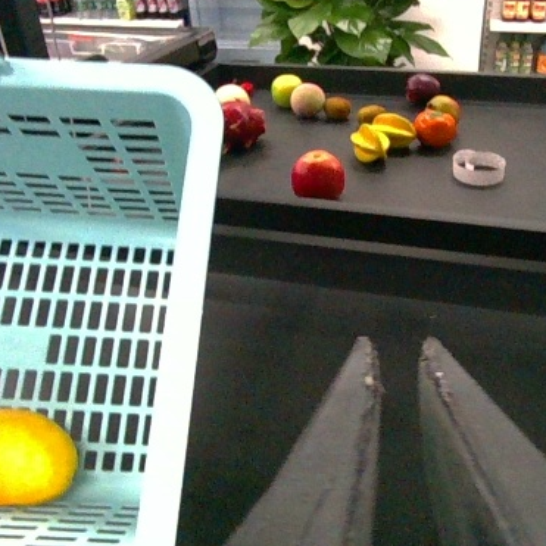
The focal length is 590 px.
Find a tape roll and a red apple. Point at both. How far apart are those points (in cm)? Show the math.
Tape roll: pixel (480, 167), depth ≈ 109.8 cm
Red apple: pixel (317, 175), depth ≈ 98.8 cm
Difference across the image ≈ 30.3 cm
Depth difference = 109.8 - 98.8 = 11.0 cm
Total distance = √(difference across the image² + depth difference²) = √(30.3² + 11.0²) = 32.2 cm
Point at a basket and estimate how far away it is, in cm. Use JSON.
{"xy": [41, 228], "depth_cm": 50.1}
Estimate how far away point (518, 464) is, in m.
0.069
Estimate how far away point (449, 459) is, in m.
0.080
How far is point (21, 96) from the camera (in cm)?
32.1
